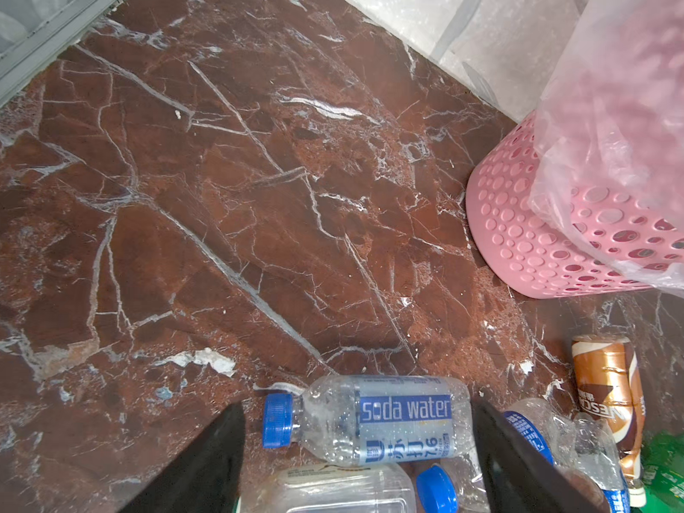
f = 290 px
- the spot at (213, 359) distance to camera: 23 cm.
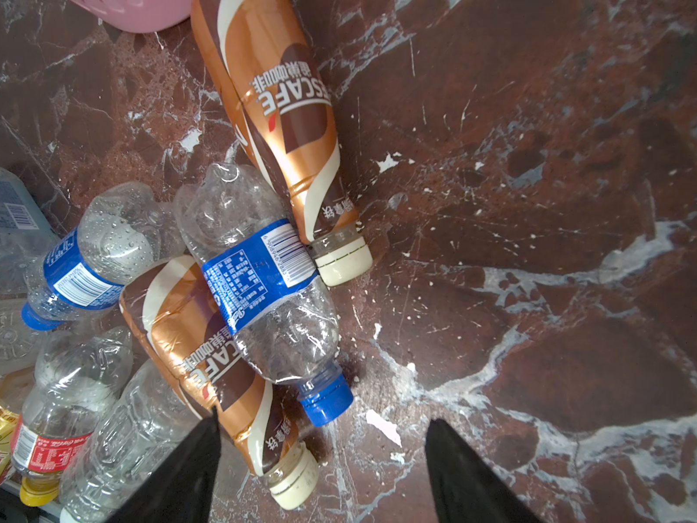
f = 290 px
- the spot at (347, 392) distance to camera: 18 cm.
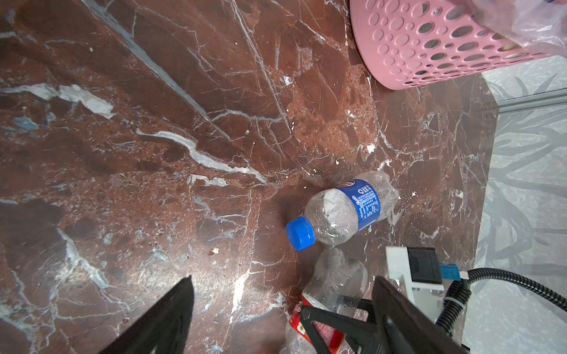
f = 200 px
- the spot at (345, 130) distance to camera: 29 cm.
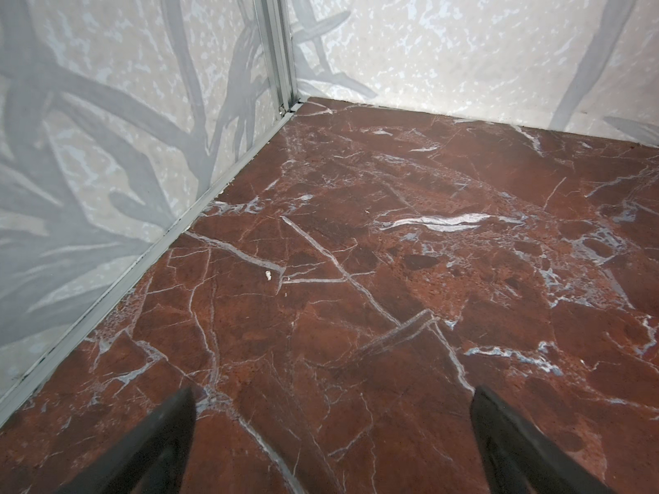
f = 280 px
- the spot at (230, 238) distance to camera: 25 cm.
